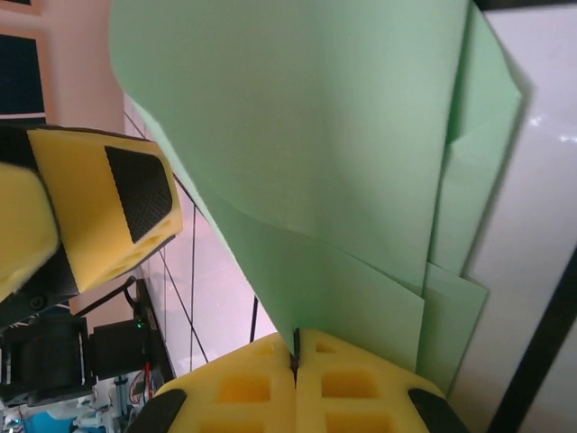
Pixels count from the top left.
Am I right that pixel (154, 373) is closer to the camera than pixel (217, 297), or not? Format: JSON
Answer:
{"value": false}
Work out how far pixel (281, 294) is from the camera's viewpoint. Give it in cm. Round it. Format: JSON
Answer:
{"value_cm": 8}
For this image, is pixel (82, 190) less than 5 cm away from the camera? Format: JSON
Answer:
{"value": false}
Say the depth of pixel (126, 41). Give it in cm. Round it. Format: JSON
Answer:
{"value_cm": 6}
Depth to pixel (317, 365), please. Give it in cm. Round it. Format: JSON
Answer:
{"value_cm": 7}
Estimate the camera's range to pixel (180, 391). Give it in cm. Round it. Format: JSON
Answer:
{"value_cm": 6}
